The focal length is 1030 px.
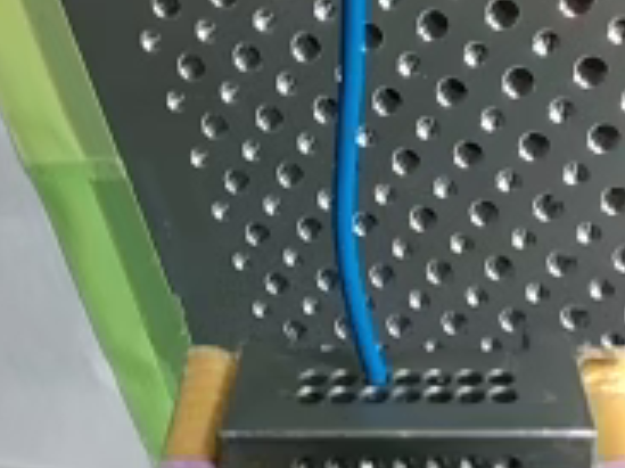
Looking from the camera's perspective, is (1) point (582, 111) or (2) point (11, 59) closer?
(1) point (582, 111)

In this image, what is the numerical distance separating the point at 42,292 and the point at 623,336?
22.0 cm

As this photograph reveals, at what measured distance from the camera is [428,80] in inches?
11.49

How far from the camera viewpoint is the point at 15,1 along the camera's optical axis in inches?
13.05

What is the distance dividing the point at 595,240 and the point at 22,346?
0.803ft

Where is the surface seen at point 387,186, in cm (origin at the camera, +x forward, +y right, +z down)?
(32.0, 2.3, -1.5)

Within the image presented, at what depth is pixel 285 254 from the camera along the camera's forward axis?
346 millimetres

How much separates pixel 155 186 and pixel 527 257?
127mm

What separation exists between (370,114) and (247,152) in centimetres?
4.7

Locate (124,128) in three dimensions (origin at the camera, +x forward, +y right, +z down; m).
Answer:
(0.342, -0.061, -0.035)

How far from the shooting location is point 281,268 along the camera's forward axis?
349 millimetres

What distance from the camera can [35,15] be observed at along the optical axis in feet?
1.086

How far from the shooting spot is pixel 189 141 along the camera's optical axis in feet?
1.101

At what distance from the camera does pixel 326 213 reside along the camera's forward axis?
0.331 meters

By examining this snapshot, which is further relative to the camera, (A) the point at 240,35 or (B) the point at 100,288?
(B) the point at 100,288

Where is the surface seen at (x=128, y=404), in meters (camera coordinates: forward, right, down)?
(0.419, -0.073, 0.068)

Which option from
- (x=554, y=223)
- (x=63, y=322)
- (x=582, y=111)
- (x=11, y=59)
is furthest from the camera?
(x=63, y=322)

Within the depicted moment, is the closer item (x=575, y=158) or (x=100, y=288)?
(x=575, y=158)

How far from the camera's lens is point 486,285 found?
0.322m

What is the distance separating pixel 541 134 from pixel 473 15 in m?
0.041

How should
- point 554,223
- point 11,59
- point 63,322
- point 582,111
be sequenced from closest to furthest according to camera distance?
point 582,111
point 554,223
point 11,59
point 63,322

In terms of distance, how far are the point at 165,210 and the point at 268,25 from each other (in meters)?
0.082

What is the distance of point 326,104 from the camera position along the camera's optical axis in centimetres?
31.3
